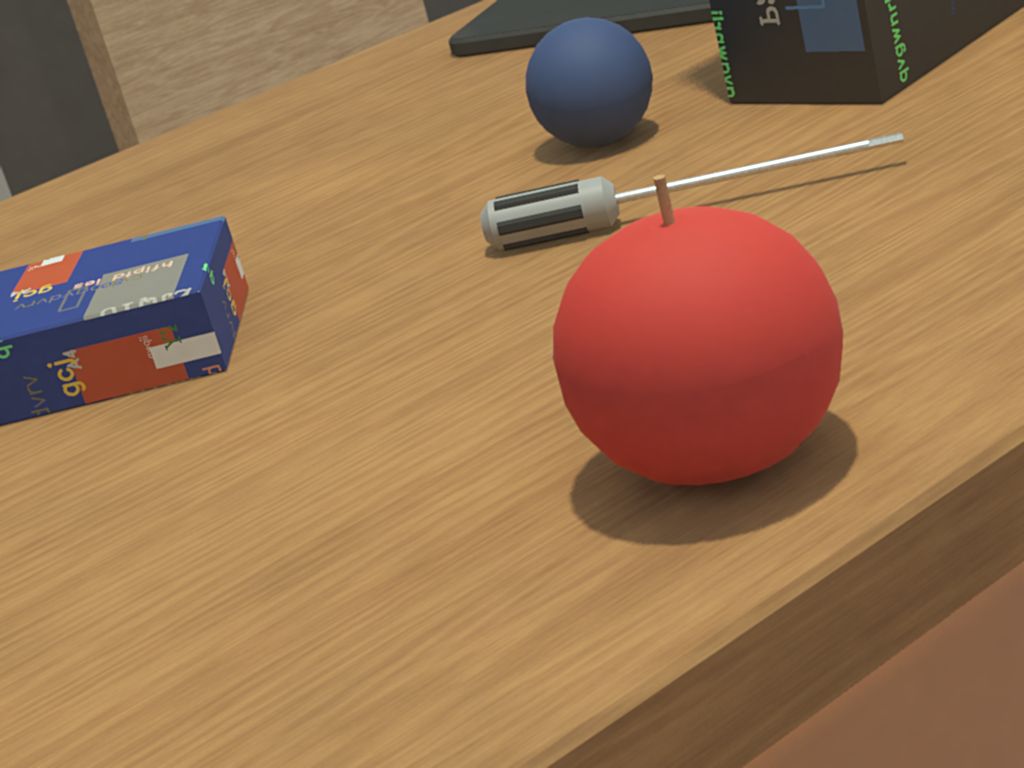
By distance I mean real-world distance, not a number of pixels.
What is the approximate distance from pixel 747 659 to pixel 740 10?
1.055 ft

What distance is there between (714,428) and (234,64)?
2.61 metres

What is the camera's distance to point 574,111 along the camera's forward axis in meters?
0.61

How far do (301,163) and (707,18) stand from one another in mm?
173

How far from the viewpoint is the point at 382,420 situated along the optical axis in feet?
1.53

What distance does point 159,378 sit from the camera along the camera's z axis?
52.3 cm

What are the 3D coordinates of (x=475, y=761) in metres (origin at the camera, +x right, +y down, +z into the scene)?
(-0.006, 0.066, 0.324)

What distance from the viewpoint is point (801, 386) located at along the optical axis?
368 millimetres

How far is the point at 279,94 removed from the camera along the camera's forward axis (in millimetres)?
811

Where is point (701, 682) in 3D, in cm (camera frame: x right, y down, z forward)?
(3.5, 5.5, 33.9)

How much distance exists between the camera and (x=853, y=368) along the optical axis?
0.43m

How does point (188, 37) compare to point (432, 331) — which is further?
point (188, 37)

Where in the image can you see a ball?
(589, 82)

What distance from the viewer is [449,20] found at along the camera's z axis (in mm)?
861

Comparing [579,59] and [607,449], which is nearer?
[607,449]

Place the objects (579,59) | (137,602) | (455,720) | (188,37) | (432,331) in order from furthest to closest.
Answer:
(188,37)
(579,59)
(432,331)
(137,602)
(455,720)

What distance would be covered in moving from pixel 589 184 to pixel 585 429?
0.578ft

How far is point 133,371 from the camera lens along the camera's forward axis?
52.2 centimetres
